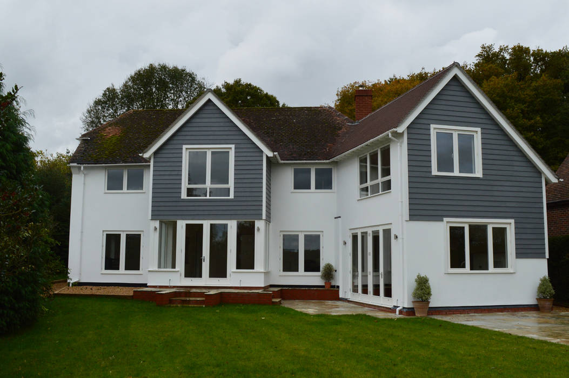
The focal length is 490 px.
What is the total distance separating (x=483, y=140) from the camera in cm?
1583

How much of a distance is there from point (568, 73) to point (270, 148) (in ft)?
79.0

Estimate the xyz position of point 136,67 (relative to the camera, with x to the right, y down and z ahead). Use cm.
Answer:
(-1318, -1084, 4384)

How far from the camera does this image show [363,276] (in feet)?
55.2

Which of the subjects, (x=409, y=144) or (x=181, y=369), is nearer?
(x=181, y=369)

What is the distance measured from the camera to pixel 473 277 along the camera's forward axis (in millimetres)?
15008

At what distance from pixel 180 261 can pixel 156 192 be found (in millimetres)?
2663

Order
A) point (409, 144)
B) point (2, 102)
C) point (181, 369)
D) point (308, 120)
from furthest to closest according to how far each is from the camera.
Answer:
1. point (308, 120)
2. point (409, 144)
3. point (181, 369)
4. point (2, 102)

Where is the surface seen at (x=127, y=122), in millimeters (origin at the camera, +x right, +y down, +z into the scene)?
(-7347, -3104, 23016)

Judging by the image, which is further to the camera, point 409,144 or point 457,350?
point 409,144

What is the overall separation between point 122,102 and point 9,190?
38.6 m

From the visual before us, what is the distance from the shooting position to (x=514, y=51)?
1371 inches

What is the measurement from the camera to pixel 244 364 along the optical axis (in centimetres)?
825

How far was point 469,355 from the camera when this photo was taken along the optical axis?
8.83 m

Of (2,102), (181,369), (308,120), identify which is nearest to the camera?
(2,102)

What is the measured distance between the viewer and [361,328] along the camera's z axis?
11.5 meters

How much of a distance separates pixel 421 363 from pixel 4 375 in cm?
691

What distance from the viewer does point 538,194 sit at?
53.1 feet

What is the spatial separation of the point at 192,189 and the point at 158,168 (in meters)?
1.47

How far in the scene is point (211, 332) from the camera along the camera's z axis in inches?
434

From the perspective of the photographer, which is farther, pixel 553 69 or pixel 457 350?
pixel 553 69

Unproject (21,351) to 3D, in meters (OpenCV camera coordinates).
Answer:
(-5.07, 3.14, 9.47)

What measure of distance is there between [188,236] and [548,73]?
2901cm
